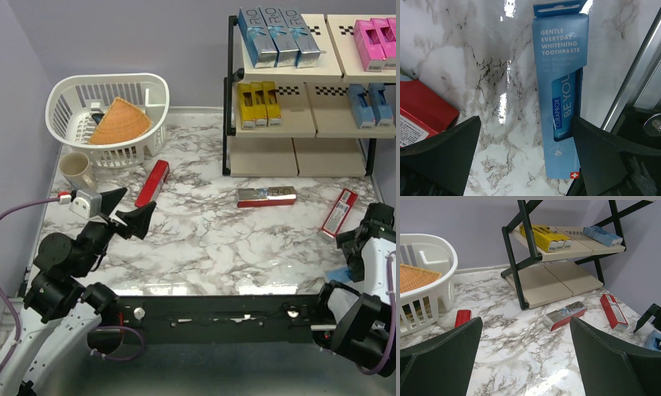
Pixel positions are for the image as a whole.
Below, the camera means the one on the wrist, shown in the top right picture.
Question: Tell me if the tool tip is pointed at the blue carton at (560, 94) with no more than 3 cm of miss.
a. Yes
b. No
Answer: b

